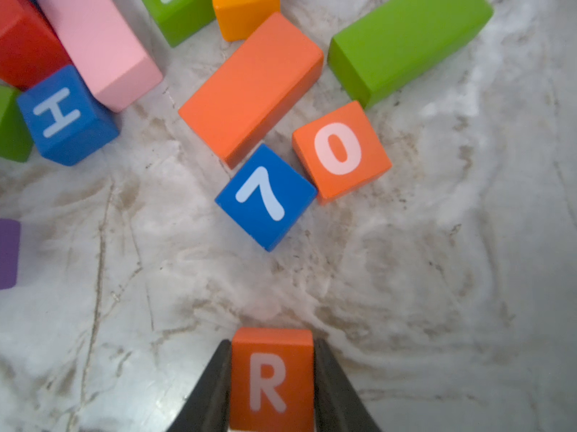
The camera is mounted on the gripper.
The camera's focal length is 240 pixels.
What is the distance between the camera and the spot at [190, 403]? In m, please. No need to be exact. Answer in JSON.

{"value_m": 0.06}

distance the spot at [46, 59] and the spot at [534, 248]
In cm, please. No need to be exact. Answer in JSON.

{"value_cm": 22}

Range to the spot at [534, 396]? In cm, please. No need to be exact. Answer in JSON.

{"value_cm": 10}

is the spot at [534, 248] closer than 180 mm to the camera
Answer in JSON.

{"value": true}

